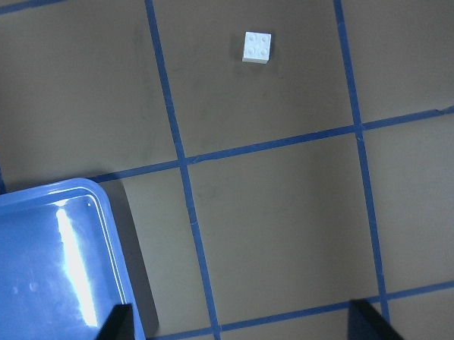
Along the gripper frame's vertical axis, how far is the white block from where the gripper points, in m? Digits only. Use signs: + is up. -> 0.199
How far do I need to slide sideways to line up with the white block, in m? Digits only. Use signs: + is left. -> -0.043
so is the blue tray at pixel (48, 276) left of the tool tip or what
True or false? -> True
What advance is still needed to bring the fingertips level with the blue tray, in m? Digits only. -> 0.313
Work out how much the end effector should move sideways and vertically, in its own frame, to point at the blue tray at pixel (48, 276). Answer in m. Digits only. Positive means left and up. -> 0.238, -0.107
